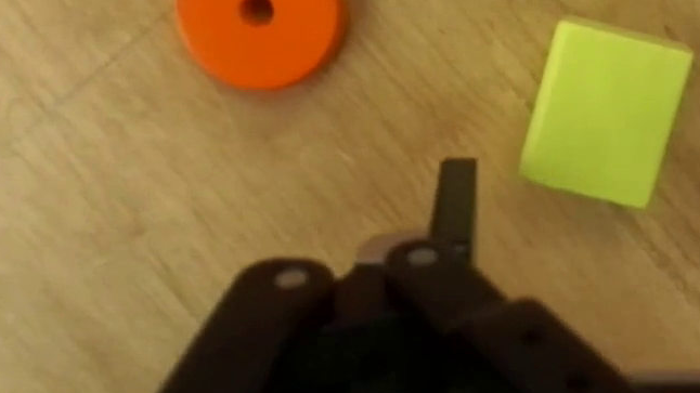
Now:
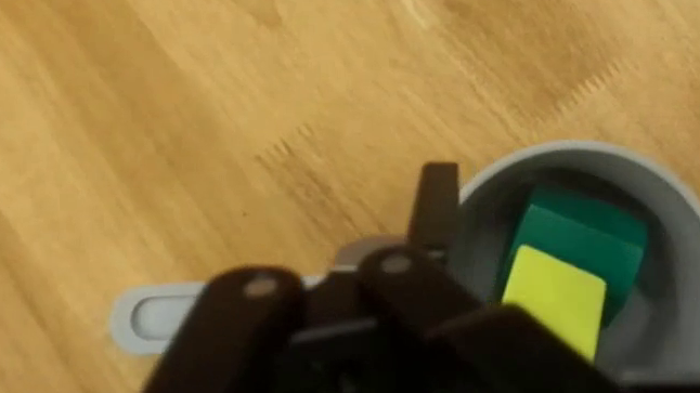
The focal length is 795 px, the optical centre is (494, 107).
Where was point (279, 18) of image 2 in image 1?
out of view
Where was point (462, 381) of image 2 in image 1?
on the gripper
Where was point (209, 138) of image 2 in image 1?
out of view
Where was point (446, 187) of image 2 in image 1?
on the gripper
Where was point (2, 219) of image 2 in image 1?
out of view
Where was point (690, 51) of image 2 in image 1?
out of view
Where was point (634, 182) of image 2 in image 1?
out of view
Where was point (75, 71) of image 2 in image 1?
out of view
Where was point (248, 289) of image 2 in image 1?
on the gripper
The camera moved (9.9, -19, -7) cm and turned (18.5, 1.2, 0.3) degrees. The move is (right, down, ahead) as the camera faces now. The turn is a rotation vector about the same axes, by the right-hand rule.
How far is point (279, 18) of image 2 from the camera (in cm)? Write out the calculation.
Match in image 1: out of view, so can't triangulate
Depth ≈ 28.3 cm
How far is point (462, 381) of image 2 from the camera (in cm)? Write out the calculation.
Match in image 1: it moves with the camera, so can't triangulate
Depth ≈ 9.1 cm
